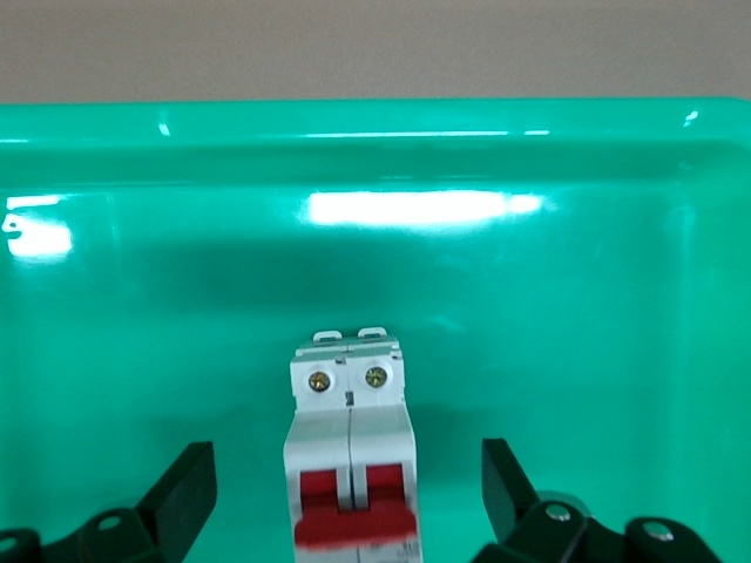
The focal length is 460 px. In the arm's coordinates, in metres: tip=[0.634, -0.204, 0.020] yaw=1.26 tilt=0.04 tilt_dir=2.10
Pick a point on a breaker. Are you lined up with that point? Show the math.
Breaker: at (350, 463)
Spot straight below the gripper: (348, 448)
Offset right in the image ≈ 0.002 m
Offset up in the image ≈ 0.009 m, after correcting for the viewing angle (in raw pixels, the point is below the landing spot)
Image right, in the arm's axes = (cos(yaw), sin(yaw)) = (cos(1.26), sin(1.26)) = (0.306, 0.952)
Image up, in the arm's axes = (-sin(yaw), cos(yaw)) = (-0.952, 0.306)
Move = offset right · image right + offset up · image up = 0.002 · (0.306, 0.952) + 0.009 · (-0.952, 0.306) = (-0.008, 0.005) m
New position = tip + move = (0.634, -0.204) + (-0.008, 0.005) = (0.626, -0.199) m
Length of the move = √((-0.008)² + 0.005²) = 0.009 m
Lined up (within 0.02 m)? 0.009 < 0.02, so yes
